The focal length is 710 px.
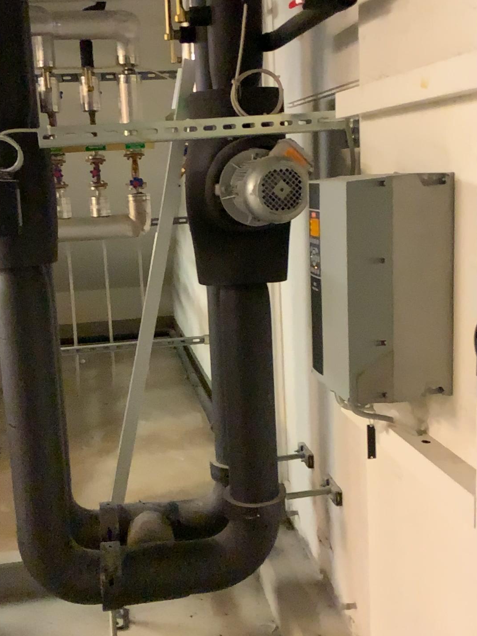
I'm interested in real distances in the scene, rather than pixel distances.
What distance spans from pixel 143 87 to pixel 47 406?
2.05m

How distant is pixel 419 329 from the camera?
132 centimetres

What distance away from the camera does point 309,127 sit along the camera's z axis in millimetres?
2079

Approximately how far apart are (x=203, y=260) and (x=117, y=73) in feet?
6.14

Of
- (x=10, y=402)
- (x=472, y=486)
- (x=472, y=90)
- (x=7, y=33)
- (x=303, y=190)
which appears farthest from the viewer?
(x=10, y=402)

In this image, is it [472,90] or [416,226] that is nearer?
[472,90]

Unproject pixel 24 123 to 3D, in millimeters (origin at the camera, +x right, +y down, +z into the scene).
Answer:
(-545, -494, 1751)

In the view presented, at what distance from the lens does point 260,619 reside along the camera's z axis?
8.01 ft

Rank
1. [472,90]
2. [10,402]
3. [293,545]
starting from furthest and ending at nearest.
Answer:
[293,545]
[10,402]
[472,90]

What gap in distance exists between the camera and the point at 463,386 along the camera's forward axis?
131cm

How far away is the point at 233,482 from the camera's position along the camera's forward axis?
2331 mm

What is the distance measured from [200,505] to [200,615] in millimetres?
373

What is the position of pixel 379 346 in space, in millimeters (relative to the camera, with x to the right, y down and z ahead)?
(260, 52, 1317)

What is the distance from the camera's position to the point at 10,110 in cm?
174

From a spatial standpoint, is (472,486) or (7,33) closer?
(472,486)

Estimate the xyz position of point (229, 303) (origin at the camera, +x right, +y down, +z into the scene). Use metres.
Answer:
(-0.03, -0.05, 2.15)

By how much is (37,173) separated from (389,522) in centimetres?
122

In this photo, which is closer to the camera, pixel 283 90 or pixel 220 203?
pixel 220 203

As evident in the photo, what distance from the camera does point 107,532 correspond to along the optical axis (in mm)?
2263

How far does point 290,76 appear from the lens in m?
2.08

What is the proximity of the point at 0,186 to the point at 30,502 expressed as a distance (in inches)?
35.7

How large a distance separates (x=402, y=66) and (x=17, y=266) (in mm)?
1065

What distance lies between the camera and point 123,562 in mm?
2122
